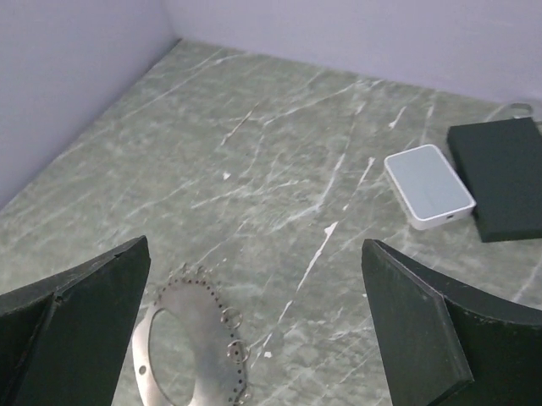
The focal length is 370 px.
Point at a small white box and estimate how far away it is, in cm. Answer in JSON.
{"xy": [434, 196], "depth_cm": 42.8}
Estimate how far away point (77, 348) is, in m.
0.09
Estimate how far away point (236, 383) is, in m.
0.38
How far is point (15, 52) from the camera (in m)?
0.57
